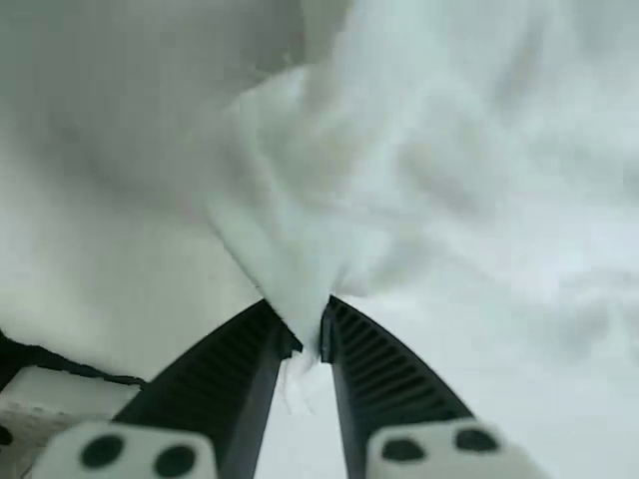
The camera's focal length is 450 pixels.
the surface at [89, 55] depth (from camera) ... 10.7 cm
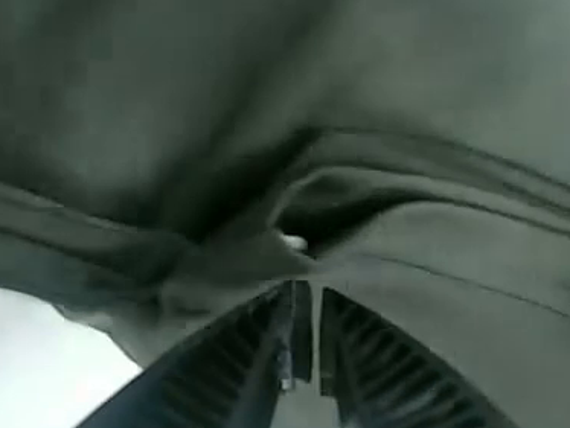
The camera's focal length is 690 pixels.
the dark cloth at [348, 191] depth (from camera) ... 15.0 cm
